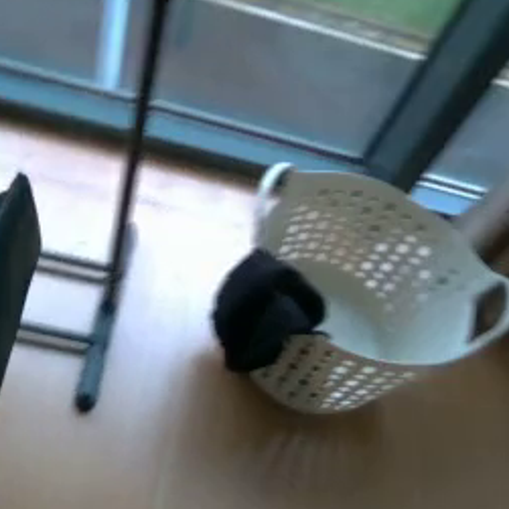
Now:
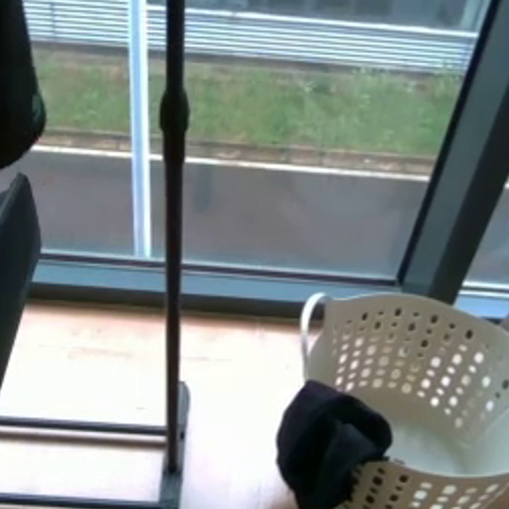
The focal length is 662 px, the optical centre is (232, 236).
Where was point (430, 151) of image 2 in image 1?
[421, 27]
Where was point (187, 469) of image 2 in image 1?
[122, 308]
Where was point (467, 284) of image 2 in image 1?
[430, 177]
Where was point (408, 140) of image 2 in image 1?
[400, 10]
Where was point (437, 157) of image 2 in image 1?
[431, 39]
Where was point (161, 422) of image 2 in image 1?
[102, 259]
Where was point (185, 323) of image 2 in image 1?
[143, 166]
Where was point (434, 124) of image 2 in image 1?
[432, 0]
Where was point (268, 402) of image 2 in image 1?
[210, 255]
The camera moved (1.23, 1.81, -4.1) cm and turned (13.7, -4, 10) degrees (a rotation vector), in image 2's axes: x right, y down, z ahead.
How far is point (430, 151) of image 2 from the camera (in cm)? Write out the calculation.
Match in image 1: (421, 27)
Lens distortion: small
With the camera's turn undone = (421, 27) rotated by (-13.7, 4, -10) degrees = (436, 156)
Parallax in x = 436 − 430 = 6 px, too small to triangulate
Depth by eye ≈ 131.4 cm
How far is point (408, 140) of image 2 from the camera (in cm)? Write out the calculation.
Match in image 1: (400, 10)
Lens distortion: small
With the camera's turn undone = (400, 10) rotated by (-13.7, 4, -10) degrees = (412, 145)
Parallax in y = 145 − 140 = 5 px, too small to triangulate
Depth by eye ≈ 128.9 cm
